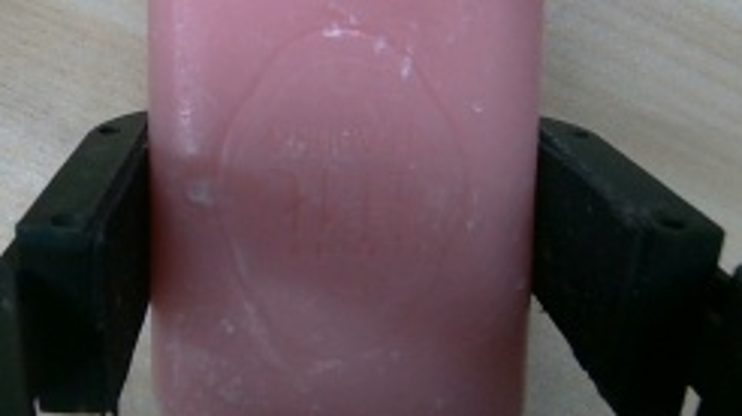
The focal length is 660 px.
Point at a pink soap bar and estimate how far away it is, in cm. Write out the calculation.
Pixel: (345, 40)
Opposite edges: (152, 176), (532, 176)
Apparent size = 532 - 152 = 380 px
Real size ≈ 4.6 cm
Depth = focal length * real size / apparent size = 660 * 4.6 / 380 = 8.0 cm
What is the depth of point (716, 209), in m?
0.111
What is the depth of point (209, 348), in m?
0.082
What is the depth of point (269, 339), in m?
0.082
